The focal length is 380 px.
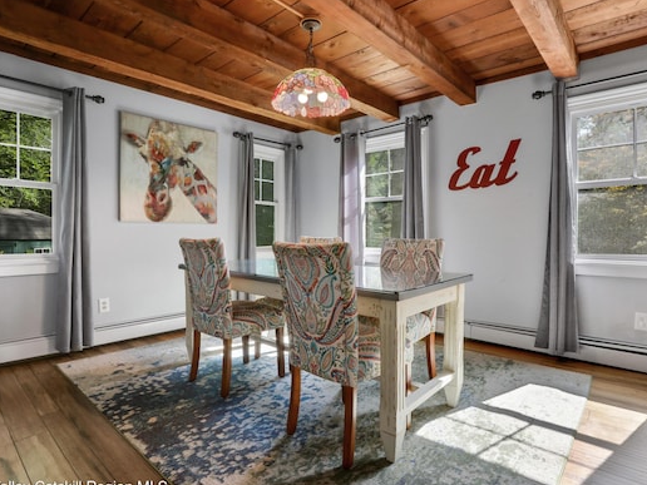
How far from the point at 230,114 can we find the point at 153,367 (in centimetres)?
283

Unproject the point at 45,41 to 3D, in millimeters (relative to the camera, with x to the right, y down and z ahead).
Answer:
(-1756, -1272, 2446)

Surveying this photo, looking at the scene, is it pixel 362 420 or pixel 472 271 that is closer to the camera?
pixel 362 420

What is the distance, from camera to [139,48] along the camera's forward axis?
287 centimetres

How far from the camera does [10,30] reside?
2.31 meters

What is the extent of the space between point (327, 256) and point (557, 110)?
2.59 metres

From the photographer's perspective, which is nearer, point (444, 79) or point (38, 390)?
point (38, 390)

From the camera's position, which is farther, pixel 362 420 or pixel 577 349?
pixel 577 349

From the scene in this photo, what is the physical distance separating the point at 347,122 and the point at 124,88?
7.74ft

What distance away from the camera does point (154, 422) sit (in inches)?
79.8

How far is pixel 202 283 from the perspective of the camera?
241 cm

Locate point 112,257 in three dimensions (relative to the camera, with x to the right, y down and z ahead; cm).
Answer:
(-192, 14, 350)

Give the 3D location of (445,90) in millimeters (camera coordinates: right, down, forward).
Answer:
(1063, -1313, 3226)

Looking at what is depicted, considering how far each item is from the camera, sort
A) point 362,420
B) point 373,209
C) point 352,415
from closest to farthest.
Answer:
point 352,415 < point 362,420 < point 373,209

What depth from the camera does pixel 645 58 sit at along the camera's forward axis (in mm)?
2679

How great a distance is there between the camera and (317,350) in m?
1.69

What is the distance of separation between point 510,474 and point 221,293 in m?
1.72

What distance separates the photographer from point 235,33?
2.52 m

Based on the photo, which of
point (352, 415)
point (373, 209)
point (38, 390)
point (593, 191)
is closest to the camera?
point (352, 415)

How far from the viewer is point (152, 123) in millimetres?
3711

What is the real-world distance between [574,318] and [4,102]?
15.6 feet

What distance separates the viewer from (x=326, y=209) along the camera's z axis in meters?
4.78

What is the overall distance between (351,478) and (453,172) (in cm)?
293
